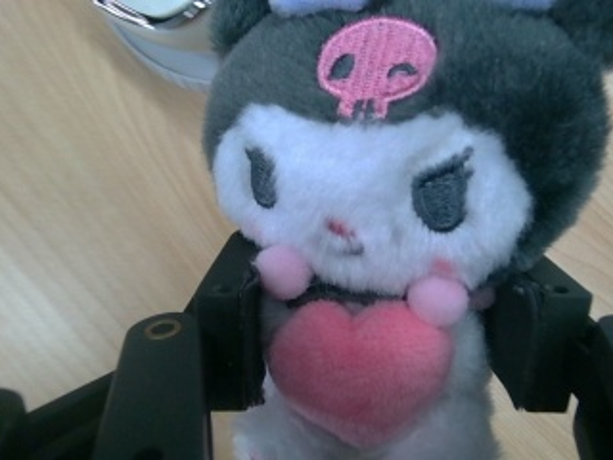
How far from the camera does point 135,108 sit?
0.866 ft

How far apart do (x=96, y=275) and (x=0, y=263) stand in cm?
5.8

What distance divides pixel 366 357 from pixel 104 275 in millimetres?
228

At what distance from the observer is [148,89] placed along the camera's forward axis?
0.27 meters

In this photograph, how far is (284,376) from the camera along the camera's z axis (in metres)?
0.07

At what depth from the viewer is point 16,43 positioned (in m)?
0.27

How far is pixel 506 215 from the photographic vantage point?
63 millimetres

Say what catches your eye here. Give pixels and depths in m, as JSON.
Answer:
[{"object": "plush toy", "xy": [380, 219], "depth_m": 0.066}]

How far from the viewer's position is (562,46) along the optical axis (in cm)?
5.6

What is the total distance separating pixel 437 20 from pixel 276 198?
0.122 ft

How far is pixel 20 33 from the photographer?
0.895 ft

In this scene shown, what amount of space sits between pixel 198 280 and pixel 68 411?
7.47 inches

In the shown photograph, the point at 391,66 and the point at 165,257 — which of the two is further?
the point at 165,257

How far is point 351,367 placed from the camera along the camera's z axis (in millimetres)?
66

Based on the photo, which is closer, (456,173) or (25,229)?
(456,173)

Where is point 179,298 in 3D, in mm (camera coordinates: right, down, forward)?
(-74, 40, 250)

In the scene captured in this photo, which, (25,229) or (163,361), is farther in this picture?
(25,229)

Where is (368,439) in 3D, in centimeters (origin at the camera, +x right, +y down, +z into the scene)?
(1.0, 3.4, 6.7)
